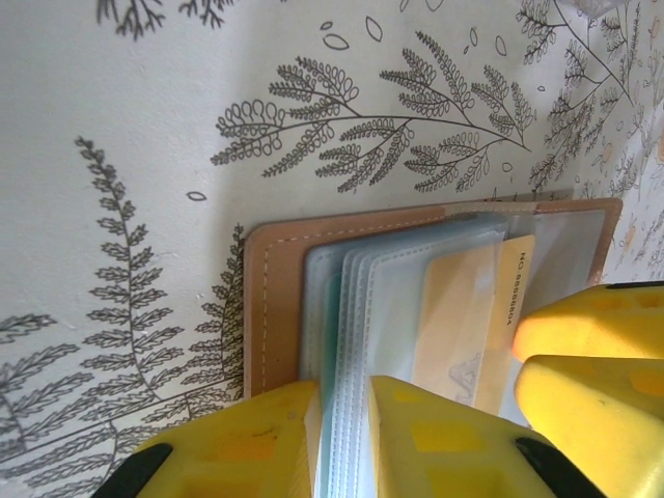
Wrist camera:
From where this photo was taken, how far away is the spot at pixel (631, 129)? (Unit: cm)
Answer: ~19 cm
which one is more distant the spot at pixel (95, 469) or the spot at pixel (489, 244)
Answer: The spot at pixel (489, 244)
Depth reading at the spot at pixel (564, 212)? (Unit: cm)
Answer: ~14 cm
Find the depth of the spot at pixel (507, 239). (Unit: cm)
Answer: ~12 cm
